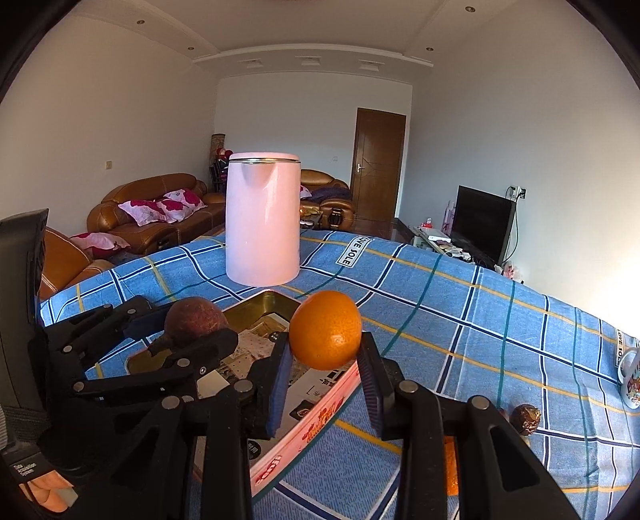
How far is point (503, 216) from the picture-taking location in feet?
4.093

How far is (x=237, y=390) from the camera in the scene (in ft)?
0.246

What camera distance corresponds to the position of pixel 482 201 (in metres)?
1.480

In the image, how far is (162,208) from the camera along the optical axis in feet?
6.730

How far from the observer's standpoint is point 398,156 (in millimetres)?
3925

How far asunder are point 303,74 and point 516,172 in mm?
3862

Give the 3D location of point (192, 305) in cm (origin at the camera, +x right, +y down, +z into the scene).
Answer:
(-8.5, 2.0, 14.4)

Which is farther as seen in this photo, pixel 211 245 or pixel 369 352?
pixel 211 245

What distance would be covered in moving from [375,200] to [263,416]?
4552 millimetres

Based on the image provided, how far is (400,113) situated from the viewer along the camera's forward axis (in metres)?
3.525

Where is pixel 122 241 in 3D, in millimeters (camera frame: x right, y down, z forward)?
(-1352, -227, 1236)

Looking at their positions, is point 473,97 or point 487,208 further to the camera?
point 473,97

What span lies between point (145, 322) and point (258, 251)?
25.5cm

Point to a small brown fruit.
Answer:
[526, 418]

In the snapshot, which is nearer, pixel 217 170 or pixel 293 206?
pixel 293 206

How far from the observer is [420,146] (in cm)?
321.7

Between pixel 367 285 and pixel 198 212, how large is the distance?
2773 mm

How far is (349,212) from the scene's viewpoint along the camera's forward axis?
3.303 m
